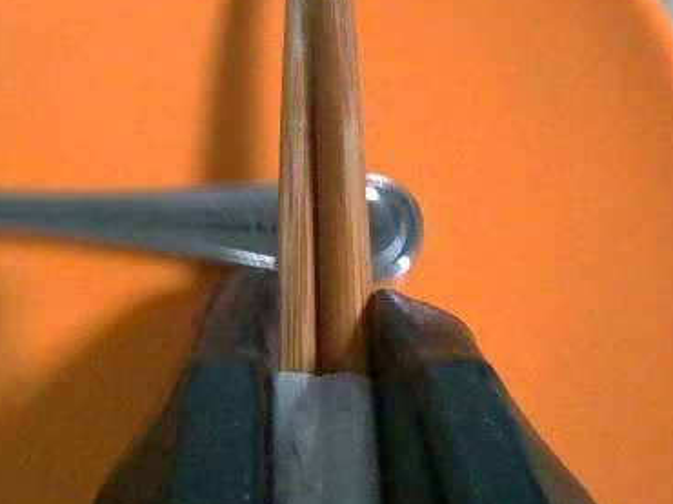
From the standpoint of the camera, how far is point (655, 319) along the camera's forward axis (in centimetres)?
11.7

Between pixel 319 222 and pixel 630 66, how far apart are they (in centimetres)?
7.1

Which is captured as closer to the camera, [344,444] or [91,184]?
[344,444]

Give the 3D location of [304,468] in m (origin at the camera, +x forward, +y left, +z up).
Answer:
(0.072, 0.003, -0.021)

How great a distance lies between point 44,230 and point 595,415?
94mm

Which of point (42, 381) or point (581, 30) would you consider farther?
point (581, 30)

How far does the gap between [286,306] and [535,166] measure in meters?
0.063

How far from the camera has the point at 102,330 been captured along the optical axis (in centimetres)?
12.1

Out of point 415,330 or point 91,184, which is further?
point 91,184

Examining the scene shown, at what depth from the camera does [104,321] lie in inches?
4.79

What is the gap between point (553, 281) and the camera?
123 mm

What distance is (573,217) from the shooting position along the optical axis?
0.420 feet

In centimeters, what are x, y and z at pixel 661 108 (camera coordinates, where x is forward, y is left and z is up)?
(13.4, -5.6, 2.5)

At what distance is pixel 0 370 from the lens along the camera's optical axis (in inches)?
4.65

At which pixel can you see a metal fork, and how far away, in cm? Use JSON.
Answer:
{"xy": [33, 211], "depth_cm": 12.6}

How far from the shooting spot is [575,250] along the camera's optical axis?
125 mm

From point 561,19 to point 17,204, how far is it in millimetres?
108

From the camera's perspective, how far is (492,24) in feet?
0.492
